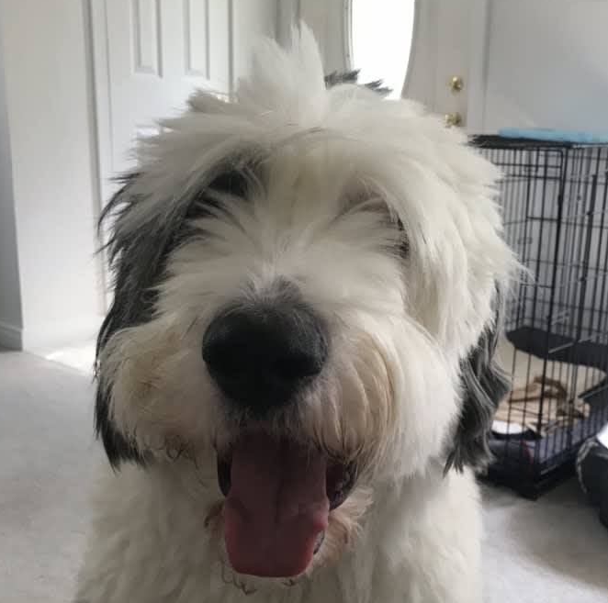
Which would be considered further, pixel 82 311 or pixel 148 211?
pixel 82 311

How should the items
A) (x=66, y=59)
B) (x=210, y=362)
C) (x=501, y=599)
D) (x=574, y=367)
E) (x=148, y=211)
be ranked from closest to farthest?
(x=210, y=362)
(x=148, y=211)
(x=501, y=599)
(x=574, y=367)
(x=66, y=59)

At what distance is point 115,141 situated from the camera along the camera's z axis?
12.1ft

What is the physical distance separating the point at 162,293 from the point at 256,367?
204 mm

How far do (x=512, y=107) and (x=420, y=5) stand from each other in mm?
628

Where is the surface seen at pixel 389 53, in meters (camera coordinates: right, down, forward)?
(0.39, -1.14, 3.79)

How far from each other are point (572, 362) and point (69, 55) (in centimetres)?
236

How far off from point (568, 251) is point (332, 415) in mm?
2628

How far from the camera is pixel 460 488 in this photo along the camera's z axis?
1165 mm

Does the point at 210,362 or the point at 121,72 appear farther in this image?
the point at 121,72

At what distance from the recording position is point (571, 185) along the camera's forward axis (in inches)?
119

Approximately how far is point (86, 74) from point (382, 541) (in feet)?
9.88

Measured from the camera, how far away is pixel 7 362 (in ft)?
11.2

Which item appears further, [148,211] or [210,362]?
[148,211]

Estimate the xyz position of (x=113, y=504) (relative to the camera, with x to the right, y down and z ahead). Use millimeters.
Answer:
(-261, 278, 1123)

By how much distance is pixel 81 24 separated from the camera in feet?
11.4

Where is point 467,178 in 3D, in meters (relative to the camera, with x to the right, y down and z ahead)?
(0.20, -0.15, 1.02)

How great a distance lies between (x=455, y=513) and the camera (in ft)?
3.64

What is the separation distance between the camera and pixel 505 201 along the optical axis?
11.0 ft

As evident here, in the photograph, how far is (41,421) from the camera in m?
2.80

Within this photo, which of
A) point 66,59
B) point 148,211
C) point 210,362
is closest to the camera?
point 210,362

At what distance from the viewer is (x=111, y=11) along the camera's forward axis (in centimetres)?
355

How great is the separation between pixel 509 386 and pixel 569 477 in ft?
5.00
